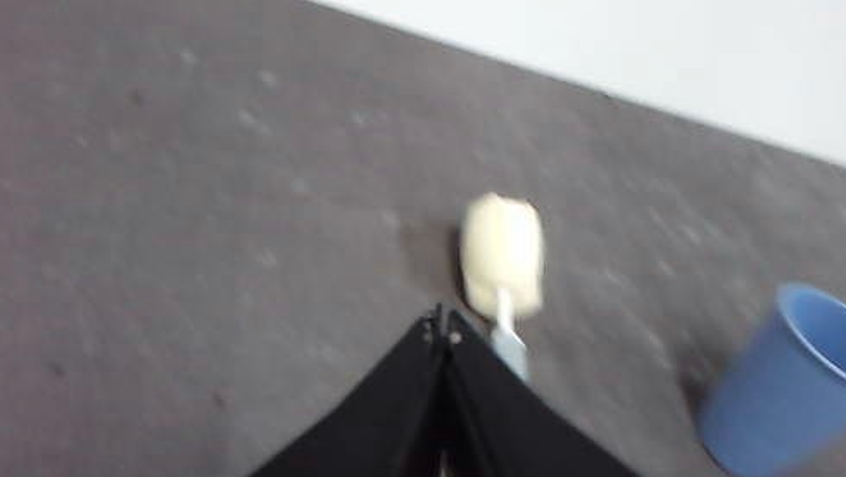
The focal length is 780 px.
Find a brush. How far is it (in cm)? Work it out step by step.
Location: (499, 267)
Edge pixels: (465, 286), (541, 286)
Span in pixels = 541 - 465 = 76 px
True span: about 4.9 cm
Depth = focal length * true span / span in pixels = 780 * 4.9 / 76 = 50.3 cm
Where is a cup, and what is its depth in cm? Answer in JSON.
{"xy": [801, 381], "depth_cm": 44.2}
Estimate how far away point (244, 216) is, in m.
0.492
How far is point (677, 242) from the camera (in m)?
0.708
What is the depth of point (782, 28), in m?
0.924
